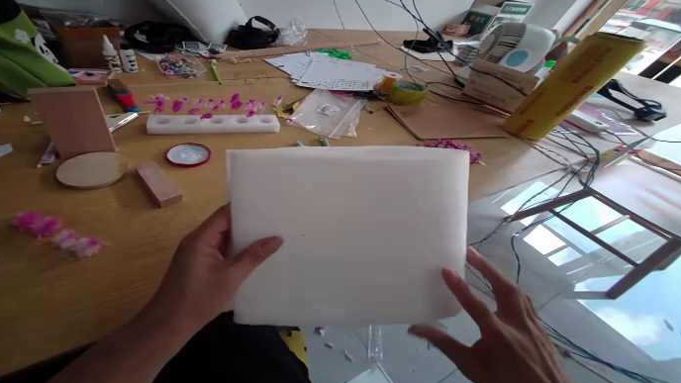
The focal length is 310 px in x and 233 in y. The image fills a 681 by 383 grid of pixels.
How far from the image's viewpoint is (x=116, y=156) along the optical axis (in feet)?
1.445

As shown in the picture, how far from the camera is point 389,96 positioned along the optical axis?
851 millimetres

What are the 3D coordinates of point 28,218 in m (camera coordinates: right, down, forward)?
(-0.380, 0.049, 0.342)

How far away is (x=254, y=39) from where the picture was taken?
96.3 centimetres

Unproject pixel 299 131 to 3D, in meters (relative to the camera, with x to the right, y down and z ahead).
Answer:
(-0.084, -0.164, 0.629)

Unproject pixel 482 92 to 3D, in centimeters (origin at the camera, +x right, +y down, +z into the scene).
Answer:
(42.0, -39.2, 93.7)

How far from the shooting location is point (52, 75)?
1.616 feet

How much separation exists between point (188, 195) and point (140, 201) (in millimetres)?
67

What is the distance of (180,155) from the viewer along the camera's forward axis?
48.7cm

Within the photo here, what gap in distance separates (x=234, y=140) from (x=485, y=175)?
517mm

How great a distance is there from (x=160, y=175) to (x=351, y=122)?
17.36 inches

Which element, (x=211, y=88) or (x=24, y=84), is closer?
(x=24, y=84)

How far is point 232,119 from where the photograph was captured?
574 millimetres

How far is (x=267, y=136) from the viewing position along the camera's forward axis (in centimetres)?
59.9

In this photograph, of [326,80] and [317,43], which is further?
[317,43]

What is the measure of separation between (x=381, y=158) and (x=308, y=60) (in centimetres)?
92.5

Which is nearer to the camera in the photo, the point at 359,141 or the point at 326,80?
the point at 359,141

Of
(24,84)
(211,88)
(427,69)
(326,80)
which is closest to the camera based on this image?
(24,84)

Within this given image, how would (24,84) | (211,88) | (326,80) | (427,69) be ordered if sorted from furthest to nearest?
(427,69), (326,80), (211,88), (24,84)

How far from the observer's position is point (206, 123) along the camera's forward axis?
1.813 ft

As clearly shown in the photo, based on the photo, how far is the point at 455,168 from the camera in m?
0.297

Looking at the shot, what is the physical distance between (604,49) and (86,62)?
1.131 meters

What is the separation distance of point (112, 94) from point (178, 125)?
23.9cm
